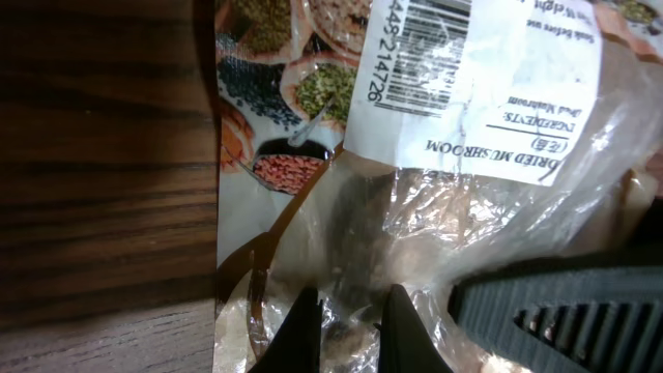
[request] How much larger is the depth of the surface at 600,295 than that of the surface at 163,91?
[reply] 0.9 inches
